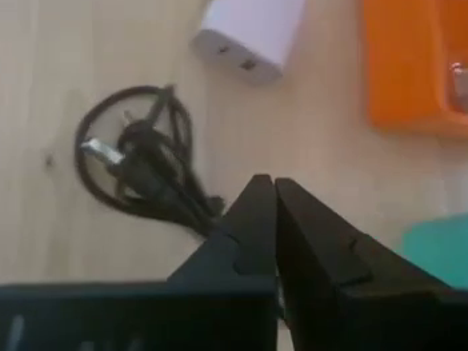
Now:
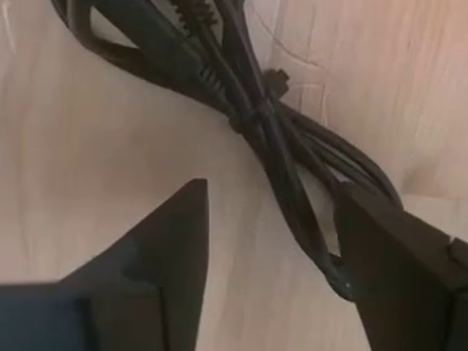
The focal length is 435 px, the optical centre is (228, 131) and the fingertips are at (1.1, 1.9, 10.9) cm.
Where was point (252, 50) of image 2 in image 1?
[202, 187]
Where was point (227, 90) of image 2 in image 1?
[192, 210]
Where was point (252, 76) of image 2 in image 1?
[205, 201]
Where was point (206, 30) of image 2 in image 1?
[173, 180]
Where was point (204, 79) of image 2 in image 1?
[180, 206]
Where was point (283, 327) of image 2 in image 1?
out of view
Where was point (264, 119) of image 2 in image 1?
[216, 224]
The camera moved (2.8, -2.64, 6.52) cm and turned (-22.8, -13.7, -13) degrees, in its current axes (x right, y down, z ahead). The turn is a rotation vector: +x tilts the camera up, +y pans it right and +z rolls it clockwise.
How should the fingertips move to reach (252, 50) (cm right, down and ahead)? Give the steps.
Match in image 1: (202, 187)
Lens distortion: small
Without the rotation = (202, 187) rotated by (22.8, 13.7, 13) degrees = (316, 16)
Shift in x = 316 - 252 = 64 px
Pixels from centre = 316 - 228 = 88 px
Depth = (focal length × move right - pixels from centre × move ahead) / shift = (435 × 2.8 - 88 × 6.52) / 64 = (1218 - 573.76) / 64 = 644.24 / 64 = 10.1 cm
Right of the camera = (x - centre x) × depth / focal length = (252 - 228) × 10.1 / 435 = 0.6 cm
Down from the camera = (y - centre y) × depth / focal length = (50 - 131) × 10.1 / 435 = -1.9 cm
Offset = (right, down, depth) - fingertips = (0.6, -1.9, 10.1) - (1.1, 1.9, 10.9) = (-0.5, -3.8, -0.8) cm
Is that point where the fingertips would close? no
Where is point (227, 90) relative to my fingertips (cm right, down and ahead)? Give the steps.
Match in image 1: (192, 210)
Lens distortion: small
Without the rotation = (192, 210) rotated by (22.8, 13.7, 13) degrees = (300, 37)
Shift in x = 300 - 227 = 73 px
Pixels from centre = 300 - 228 = 72 px
Depth = (focal length × move right - pixels from centre × move ahead) / shift = (435 × 2.8 - 72 × 6.52) / 73 = (1218 - 469.44) / 73 = 748.56 / 73 = 10.3 cm
Right of the camera = (x - centre x) × depth / focal length = (227 - 228) × 10.3 / 435 = 0.0 cm
Down from the camera = (y - centre y) × depth / focal length = (90 - 131) × 10.3 / 435 = -1.0 cm
Offset = (right, down, depth) - fingertips = (0.0, -1.0, 10.3) - (1.1, 1.9, 10.9) = (-1.1, -2.9, -0.6) cm
Is that point where the fingertips would close? no
